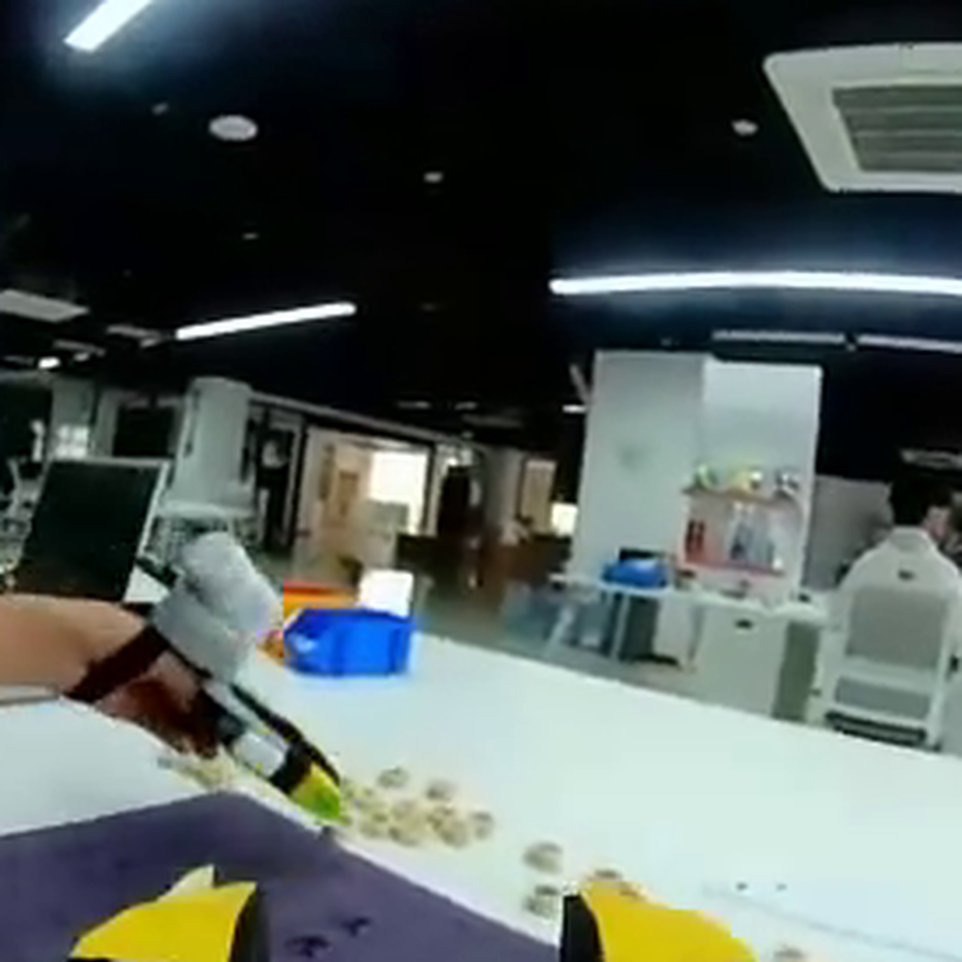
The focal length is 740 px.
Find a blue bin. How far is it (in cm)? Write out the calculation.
Pixel: (330, 641)
Edges: (288, 643), (411, 643)
Span in the image = 411 - 288 = 123 px
Actual span ~ 17.7 cm
Distance from the camera = focal length * actual span / span in the image = 740 * 17.7 / 123 = 106.5 cm
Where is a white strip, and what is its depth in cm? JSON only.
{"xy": [921, 285], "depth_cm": 297.6}
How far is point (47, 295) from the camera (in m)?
4.755
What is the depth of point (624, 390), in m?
5.188
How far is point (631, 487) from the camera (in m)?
5.050
